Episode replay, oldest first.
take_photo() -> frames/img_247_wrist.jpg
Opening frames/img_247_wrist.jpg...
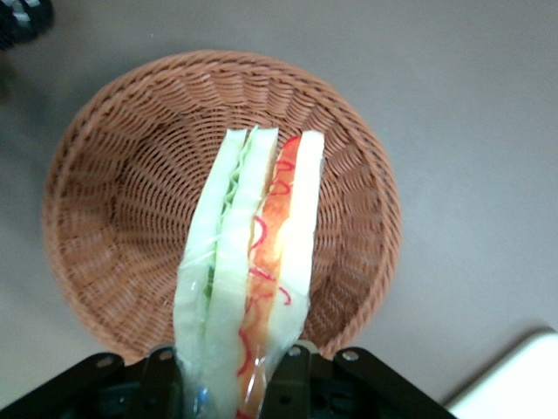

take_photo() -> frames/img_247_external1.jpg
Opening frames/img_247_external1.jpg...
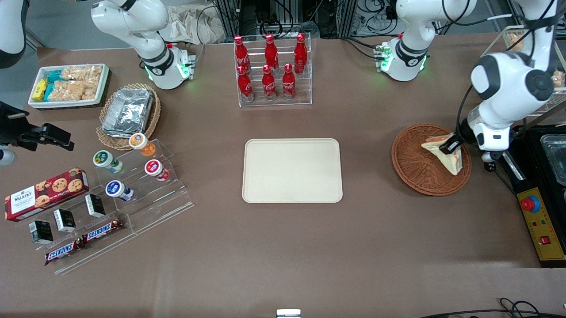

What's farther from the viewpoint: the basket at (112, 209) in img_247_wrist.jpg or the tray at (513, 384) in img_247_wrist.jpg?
The tray.
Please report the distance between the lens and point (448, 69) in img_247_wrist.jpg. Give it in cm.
Approximately 31.1 cm.
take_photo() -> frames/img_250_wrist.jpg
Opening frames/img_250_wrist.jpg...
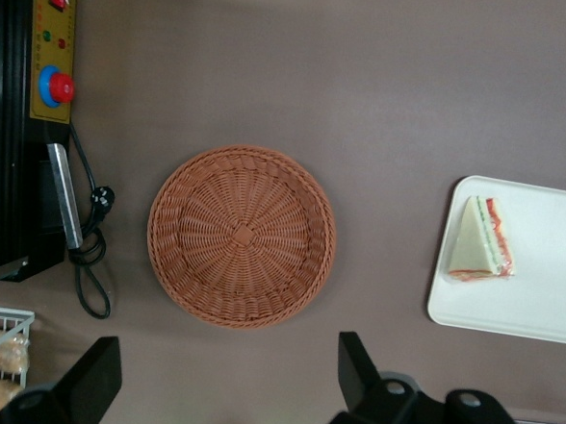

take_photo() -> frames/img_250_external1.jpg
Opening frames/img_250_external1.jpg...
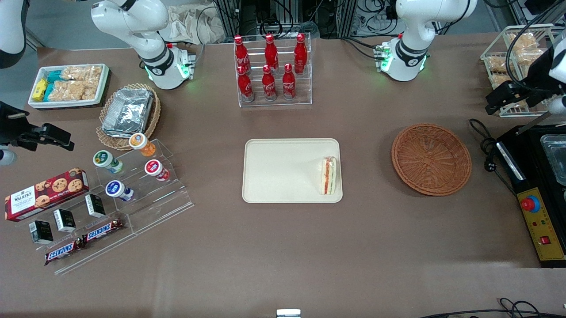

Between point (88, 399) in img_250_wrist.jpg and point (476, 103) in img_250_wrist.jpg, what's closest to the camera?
Point (88, 399) in img_250_wrist.jpg.
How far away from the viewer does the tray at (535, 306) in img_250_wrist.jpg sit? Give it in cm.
Approximately 65.9 cm.
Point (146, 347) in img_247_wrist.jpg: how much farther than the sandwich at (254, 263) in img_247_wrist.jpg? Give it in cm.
Approximately 18.3 cm.
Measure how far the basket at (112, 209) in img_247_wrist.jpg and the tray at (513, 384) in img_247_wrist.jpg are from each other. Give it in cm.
Approximately 48.2 cm.
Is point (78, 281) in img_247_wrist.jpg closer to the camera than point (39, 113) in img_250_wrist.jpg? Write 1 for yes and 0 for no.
1
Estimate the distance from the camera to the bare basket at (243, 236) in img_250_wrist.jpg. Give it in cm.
Approximately 62.2 cm.
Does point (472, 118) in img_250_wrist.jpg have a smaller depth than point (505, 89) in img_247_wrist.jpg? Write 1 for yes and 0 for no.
0
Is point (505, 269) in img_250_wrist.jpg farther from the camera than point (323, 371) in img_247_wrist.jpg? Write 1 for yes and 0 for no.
1
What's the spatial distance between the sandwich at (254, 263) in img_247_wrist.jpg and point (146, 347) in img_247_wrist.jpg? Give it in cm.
Approximately 24.0 cm.
